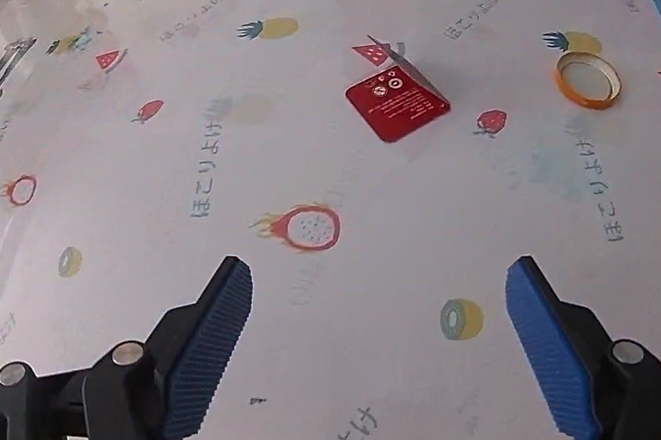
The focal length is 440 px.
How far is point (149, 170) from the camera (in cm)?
31.1
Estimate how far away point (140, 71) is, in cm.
37.5
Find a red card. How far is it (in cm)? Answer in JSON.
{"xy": [391, 100], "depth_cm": 33.5}
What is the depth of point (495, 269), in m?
0.26
